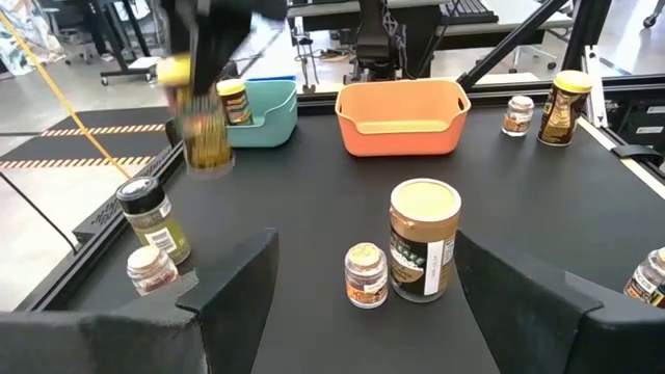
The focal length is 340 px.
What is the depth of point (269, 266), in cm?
9.0
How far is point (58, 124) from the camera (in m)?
3.034
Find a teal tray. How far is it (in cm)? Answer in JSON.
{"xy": [271, 94], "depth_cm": 68.3}
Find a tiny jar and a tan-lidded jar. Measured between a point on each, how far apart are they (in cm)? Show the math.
Tiny jar: at (366, 268), depth ≈ 30.8 cm
Tan-lidded jar: at (426, 202), depth ≈ 28.8 cm
Difference across the image ≈ 7.9 cm
Depth difference = 30.8 − 28.8 = 2.0 cm
Distance = √(difference across the image² + depth difference²) = √(7.9² + 2.0²) = 8.1 cm
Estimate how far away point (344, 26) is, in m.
1.001
